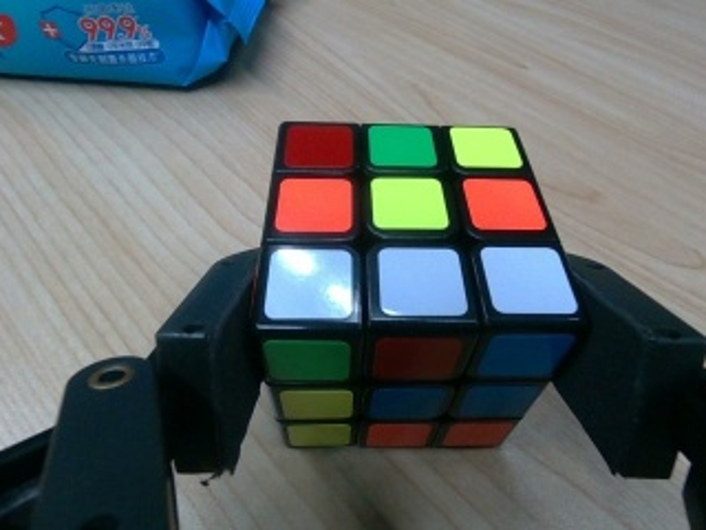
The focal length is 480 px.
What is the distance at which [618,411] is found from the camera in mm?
70

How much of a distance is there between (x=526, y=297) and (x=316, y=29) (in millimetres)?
229

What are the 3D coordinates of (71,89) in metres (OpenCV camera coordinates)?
(-0.125, -0.078, 0.212)

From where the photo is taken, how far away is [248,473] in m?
0.114

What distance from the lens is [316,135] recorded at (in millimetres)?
95

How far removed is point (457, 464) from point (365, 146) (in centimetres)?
7.9

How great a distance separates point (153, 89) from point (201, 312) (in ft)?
0.596

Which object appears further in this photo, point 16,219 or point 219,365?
point 16,219

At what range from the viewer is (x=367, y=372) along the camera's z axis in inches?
3.07

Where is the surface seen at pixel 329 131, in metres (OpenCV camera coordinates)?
(-0.005, -0.027, 0.096)

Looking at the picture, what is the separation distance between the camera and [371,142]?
9.4 centimetres

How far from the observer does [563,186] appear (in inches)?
7.23

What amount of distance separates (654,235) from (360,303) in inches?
5.71

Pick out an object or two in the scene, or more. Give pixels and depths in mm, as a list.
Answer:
- tabletop (56,221): 163 mm
- cube (415,274): 75 mm

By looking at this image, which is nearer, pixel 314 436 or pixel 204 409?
pixel 204 409

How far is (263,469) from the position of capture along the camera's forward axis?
0.115m

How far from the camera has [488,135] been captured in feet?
0.316

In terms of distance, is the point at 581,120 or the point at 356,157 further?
the point at 581,120
